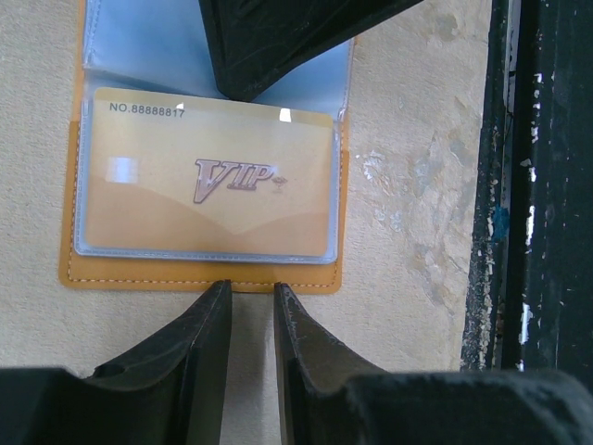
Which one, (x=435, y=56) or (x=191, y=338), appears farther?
(x=435, y=56)

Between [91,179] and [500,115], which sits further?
[500,115]

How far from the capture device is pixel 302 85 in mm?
158

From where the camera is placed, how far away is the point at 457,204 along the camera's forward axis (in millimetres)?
184

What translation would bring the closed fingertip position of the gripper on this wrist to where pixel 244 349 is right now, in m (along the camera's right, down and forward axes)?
(-0.003, 0.023, 0.004)

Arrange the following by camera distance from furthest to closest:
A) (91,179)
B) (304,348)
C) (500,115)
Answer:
1. (500,115)
2. (91,179)
3. (304,348)

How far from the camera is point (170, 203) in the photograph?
0.445 ft

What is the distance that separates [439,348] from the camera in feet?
0.584

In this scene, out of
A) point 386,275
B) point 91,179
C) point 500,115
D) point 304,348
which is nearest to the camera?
point 304,348

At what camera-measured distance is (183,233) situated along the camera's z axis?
137 mm

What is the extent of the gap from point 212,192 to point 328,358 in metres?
0.079

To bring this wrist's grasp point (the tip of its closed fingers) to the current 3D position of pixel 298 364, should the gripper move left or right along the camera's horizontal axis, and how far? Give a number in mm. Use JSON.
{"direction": "right", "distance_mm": 18}

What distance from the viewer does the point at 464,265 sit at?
7.23 inches

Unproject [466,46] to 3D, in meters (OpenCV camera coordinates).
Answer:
(0.078, -0.081, 0.189)

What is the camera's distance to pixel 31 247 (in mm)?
131

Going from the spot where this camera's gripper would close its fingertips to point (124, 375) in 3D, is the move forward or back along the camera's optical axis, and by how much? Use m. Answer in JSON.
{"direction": "back", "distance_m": 0.081}

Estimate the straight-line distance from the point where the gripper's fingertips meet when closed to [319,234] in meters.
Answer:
0.033

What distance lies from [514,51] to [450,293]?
4.73 inches

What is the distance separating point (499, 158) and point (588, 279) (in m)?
0.073

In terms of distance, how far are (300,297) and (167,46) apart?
10.5 centimetres

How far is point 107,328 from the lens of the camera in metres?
0.138

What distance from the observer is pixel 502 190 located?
19.2 cm

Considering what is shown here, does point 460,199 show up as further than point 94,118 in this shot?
Yes

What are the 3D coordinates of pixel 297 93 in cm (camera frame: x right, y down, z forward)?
(0.0, -5.1, 15.7)

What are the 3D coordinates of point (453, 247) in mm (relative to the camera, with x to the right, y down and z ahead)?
(70, 11, 182)

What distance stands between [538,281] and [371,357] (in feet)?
0.294

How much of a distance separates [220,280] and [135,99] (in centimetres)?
6.9
